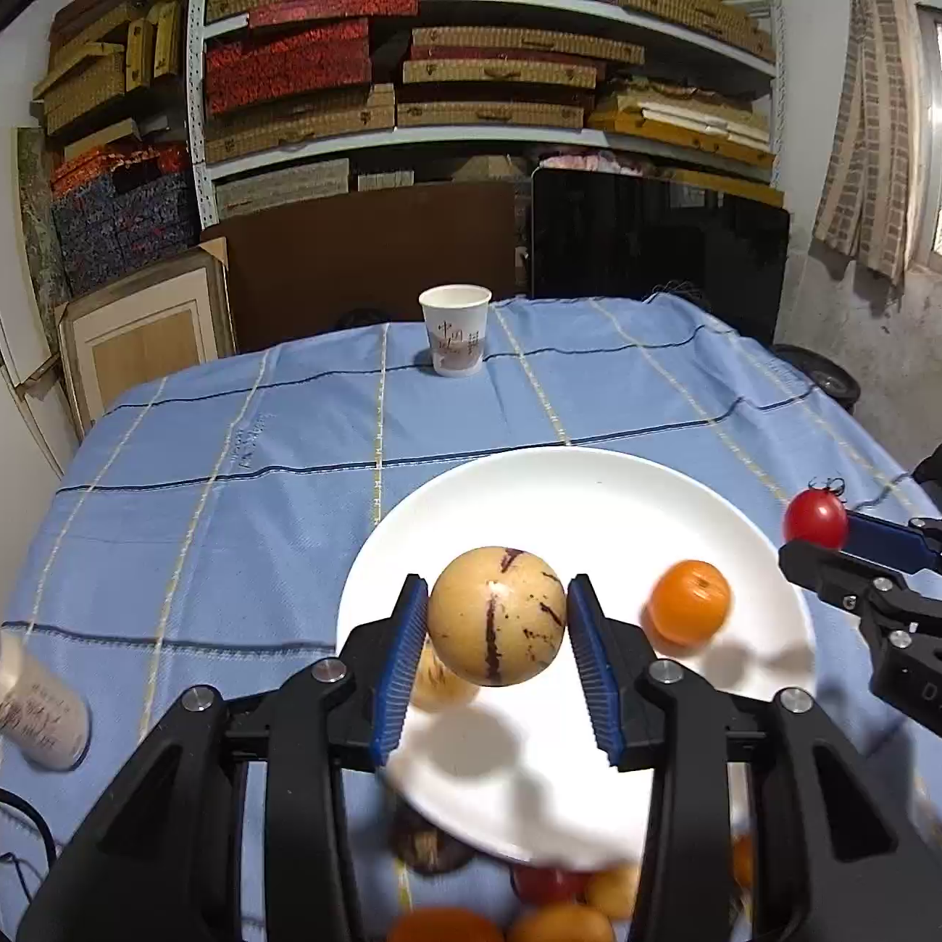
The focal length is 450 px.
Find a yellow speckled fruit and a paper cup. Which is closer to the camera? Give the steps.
Yellow speckled fruit: at (495, 619), depth ≈ 10.5 cm
Paper cup: at (456, 309), depth ≈ 40.4 cm
Compare the depths: 10.5 < 40.4
Answer: yellow speckled fruit
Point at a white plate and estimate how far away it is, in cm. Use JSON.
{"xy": [511, 770], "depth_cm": 17.3}
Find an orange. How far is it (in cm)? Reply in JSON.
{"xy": [689, 603], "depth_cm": 20.5}
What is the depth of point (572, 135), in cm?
100.7
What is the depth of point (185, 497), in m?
0.315
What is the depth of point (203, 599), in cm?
24.4
